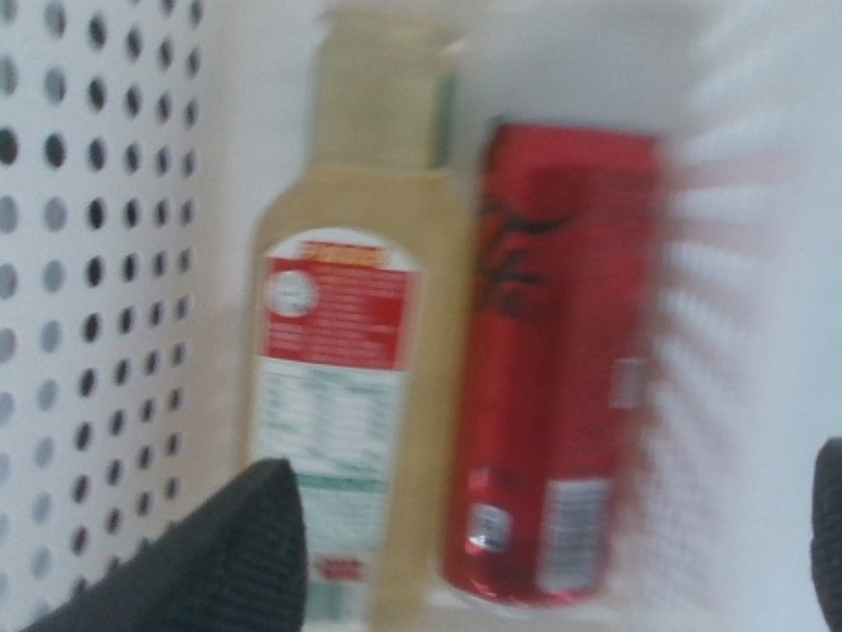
Prompt: How much more must the gripper move forward for its fingers to be level with the slim red can at 558,357? Round it.
Response: 0.12 m.

Prompt: Is the gripper pointing at the slim red can at 558,357 tightly enough, meaning within 0.05 m? Return a boolean.
Response: True

Prompt: Where's the yellow tea bottle at 346,318 relative to the claw, left or right?
Response: Left.

Prompt: How far does the hand have to reach forward to get level with the yellow tea bottle at 346,318? Round it.
Response: 0.10 m.

